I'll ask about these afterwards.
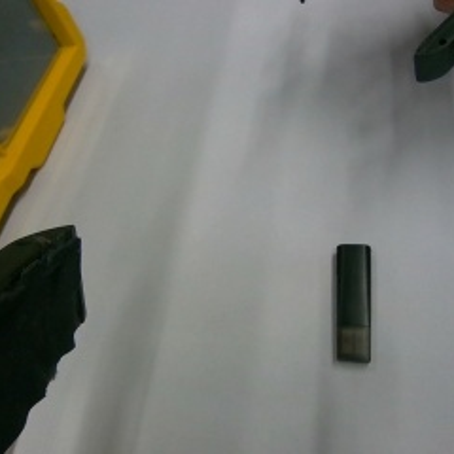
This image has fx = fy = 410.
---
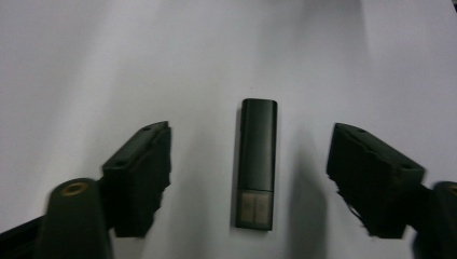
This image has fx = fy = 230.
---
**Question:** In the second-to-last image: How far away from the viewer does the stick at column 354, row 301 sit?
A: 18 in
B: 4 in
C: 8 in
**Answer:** C

